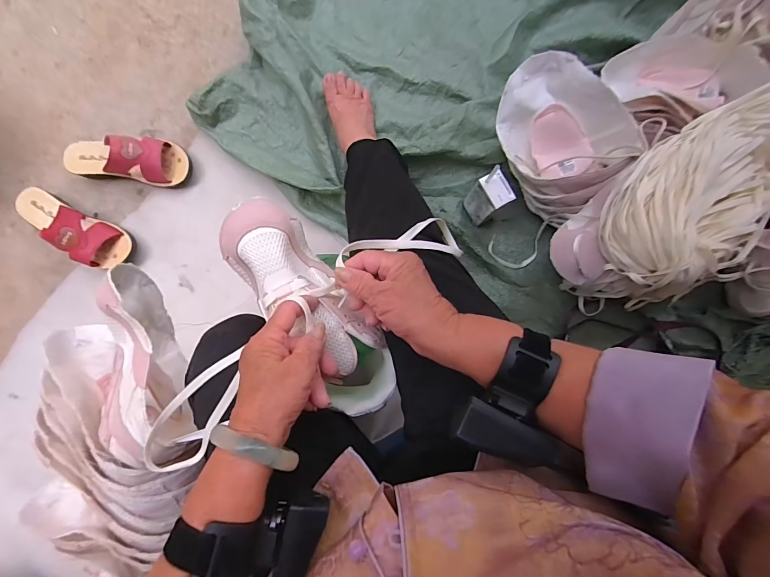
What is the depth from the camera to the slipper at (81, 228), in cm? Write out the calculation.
Edge pixels: (14, 202), (129, 257)
Actual span across the view ≈ 23.5 cm
Span in pixels = √((129 - 14)² + (257 - 202)²) = 127 px
Focal length ≈ 370 px
Depth = focal length × actual span / span in pixels = 370 × 23.5 / 127 = 68.5 cm
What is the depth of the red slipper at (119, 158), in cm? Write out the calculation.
Edge pixels: (64, 151), (190, 170)
Actual span across the view ≈ 23.6 cm
Span in pixels = √((190 - 64)² + (170 - 151)²) = 127 px
Depth = focal length × actual span / span in pixels = 370 × 23.6 / 127 = 68.8 cm
